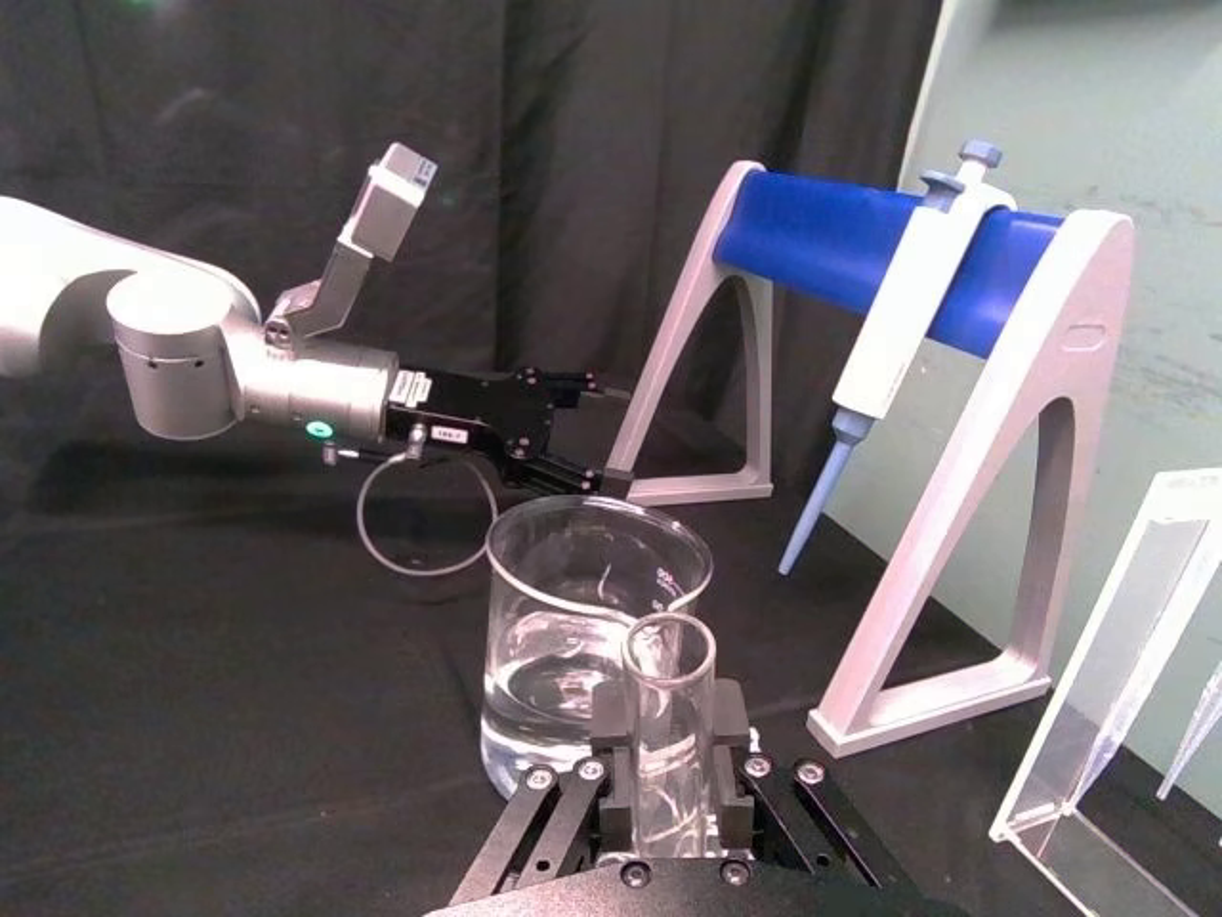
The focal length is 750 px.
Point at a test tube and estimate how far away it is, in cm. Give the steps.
Position in the image: (669, 648)
Endpoints: (631, 734), (711, 734)
Size in the image = 711 − 631 = 80 px
Actual size ≈ 1.5 cm
Depth = focal length × actual size ÷ size in the image = 750 × 1.5 ÷ 80 = 14.1 cm
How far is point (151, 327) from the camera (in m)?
0.388
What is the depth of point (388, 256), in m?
0.364
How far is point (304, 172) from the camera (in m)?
0.763
